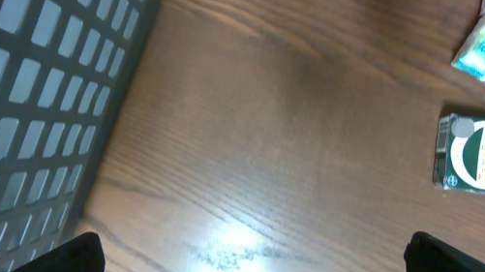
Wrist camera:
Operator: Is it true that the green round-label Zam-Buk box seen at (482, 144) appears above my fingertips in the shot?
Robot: yes
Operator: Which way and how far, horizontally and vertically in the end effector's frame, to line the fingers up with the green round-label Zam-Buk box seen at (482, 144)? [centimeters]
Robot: 19.2 to the right / 4.4 down
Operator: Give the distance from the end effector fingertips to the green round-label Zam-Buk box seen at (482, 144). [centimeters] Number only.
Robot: 25.3
